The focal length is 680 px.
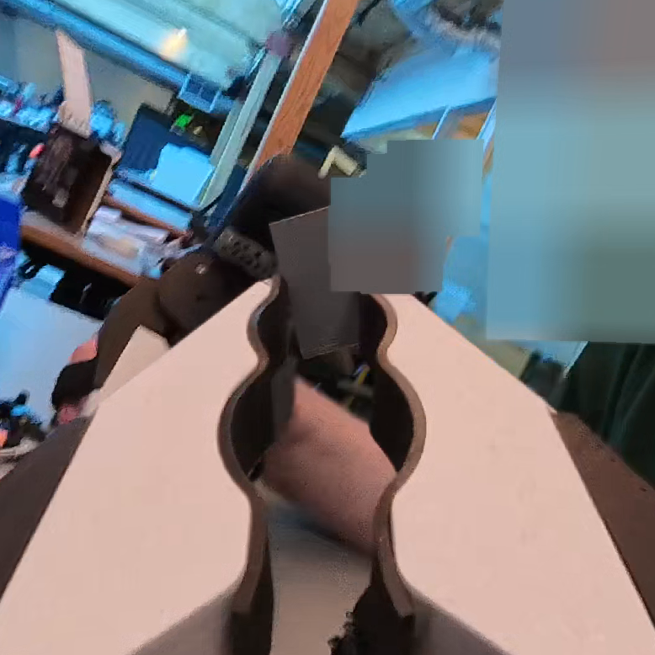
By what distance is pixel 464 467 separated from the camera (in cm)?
8.5

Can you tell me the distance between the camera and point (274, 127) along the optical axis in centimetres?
415.0

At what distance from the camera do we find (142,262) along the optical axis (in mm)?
1971

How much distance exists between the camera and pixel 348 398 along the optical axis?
75.1 cm

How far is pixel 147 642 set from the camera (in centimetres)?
6.4

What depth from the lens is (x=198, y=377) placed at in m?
0.102

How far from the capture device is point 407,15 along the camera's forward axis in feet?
15.643

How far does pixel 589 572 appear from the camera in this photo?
72mm
